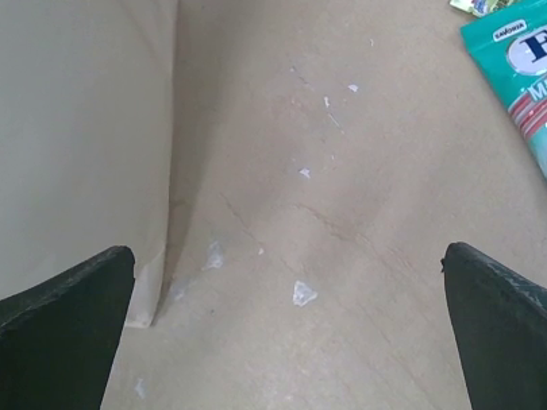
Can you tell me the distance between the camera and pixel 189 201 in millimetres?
394

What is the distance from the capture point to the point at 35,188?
9.93 inches

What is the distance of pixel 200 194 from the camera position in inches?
15.47

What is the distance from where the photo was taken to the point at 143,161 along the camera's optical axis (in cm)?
32.2

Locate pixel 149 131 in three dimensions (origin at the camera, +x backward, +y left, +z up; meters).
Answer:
(-0.322, 0.075, 0.045)

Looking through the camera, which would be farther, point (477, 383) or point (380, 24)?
point (380, 24)

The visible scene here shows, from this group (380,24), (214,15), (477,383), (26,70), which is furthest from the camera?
(214,15)

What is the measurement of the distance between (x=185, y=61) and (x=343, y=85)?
12.5 cm

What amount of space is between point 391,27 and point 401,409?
26.8 cm

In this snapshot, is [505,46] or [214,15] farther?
[214,15]

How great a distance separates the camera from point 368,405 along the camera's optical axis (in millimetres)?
354

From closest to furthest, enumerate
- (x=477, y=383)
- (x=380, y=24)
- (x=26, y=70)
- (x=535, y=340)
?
1. (x=535, y=340)
2. (x=477, y=383)
3. (x=26, y=70)
4. (x=380, y=24)

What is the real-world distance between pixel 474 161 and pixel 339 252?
4.48 inches

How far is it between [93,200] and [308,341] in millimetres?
172

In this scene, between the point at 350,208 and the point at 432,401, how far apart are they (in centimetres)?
13.8

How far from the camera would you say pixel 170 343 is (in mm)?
386

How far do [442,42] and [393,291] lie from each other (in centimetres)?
18.2

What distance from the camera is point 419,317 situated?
35.2 centimetres

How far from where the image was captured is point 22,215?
25.5 centimetres

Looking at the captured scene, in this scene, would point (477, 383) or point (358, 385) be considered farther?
point (358, 385)

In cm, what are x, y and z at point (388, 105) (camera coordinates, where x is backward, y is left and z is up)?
(-37.1, -8.3, 7.2)

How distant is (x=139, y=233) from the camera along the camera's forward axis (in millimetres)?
338

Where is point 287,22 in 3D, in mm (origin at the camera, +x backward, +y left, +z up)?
(-393, -10, 140)
